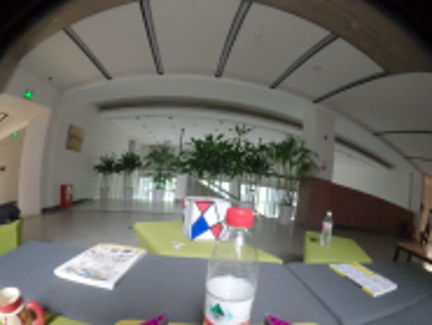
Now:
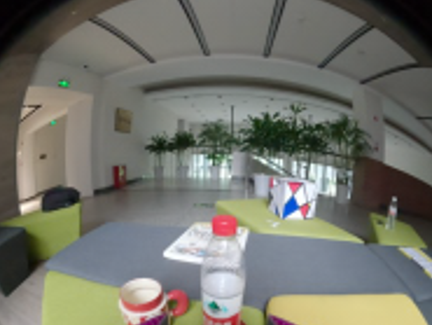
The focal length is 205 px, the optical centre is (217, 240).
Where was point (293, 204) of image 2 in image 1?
[202, 224]
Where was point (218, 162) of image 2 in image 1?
[163, 185]
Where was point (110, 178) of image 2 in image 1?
[58, 198]
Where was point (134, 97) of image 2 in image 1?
[89, 114]
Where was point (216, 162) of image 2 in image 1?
[160, 185]
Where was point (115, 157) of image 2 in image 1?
[64, 176]
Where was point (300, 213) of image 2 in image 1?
[211, 234]
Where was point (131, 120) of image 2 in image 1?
[83, 138]
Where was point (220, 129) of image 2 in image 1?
[167, 152]
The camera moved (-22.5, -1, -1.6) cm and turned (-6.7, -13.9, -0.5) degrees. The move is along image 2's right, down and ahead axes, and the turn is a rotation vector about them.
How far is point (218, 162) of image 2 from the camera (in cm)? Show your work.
In image 1: (163, 185)
Lens distortion: small
With the camera's turn undone = (163, 185) rotated by (6.7, 13.9, 0.5) degrees = (214, 160)
Parallax in x = 214 - 218 = -4 px, too small to triangulate
Estimated depth ≈ 582.8 cm
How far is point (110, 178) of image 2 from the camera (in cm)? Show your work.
In image 1: (58, 198)
Lens distortion: too large to triangulate
Estimated depth ≈ 447.3 cm
